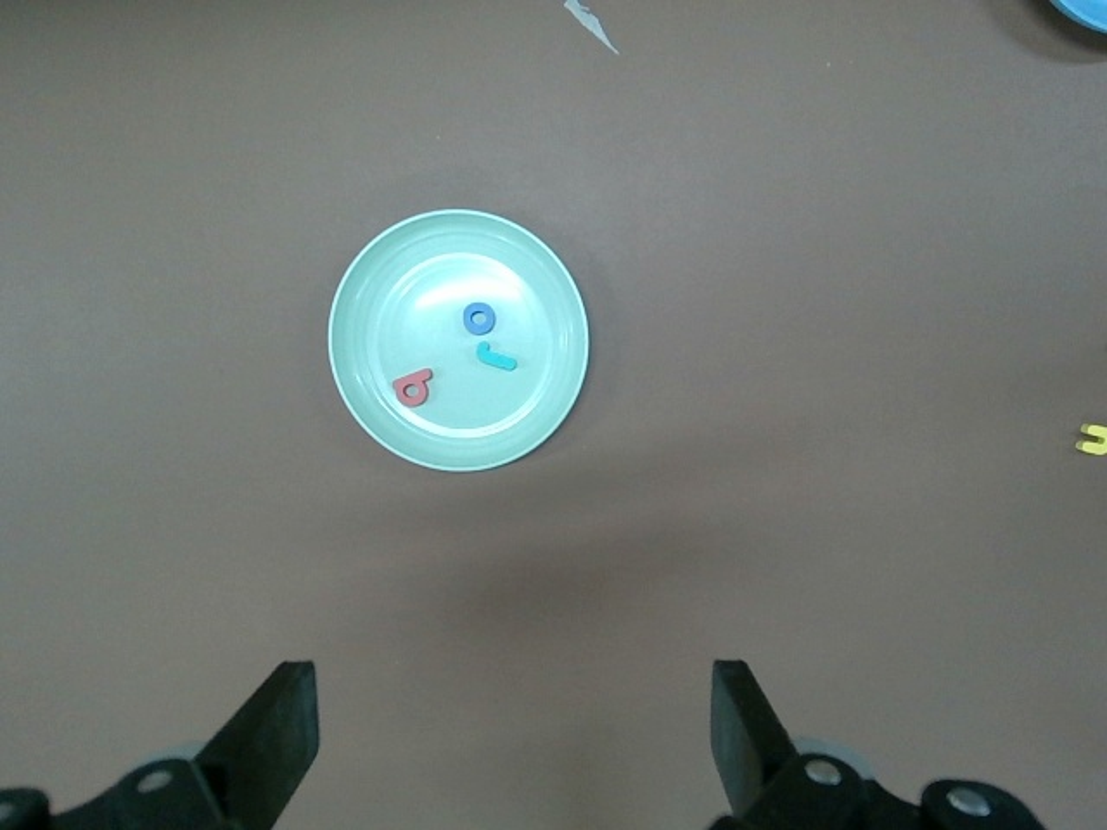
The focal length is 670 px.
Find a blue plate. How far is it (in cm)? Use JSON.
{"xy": [459, 324], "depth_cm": 52.6}
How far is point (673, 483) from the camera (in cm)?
55.1
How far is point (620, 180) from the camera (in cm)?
52.0
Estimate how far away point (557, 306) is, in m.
0.518
